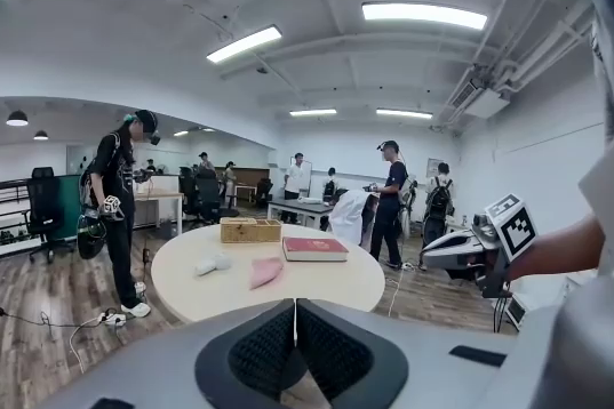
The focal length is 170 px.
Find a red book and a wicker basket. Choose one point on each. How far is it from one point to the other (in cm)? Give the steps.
Red book: at (298, 248), depth ≈ 72.5 cm
Wicker basket: at (238, 230), depth ≈ 82.5 cm
Gap across the image ≈ 30.0 cm
Depth gap = 82.5 - 72.5 = 10.0 cm
Total distance = √(gap across the image² + depth gap²) = √(30.0² + 10.0²) = 31.6 cm
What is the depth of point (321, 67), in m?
2.993
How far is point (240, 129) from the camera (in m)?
4.435
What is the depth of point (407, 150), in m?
4.110
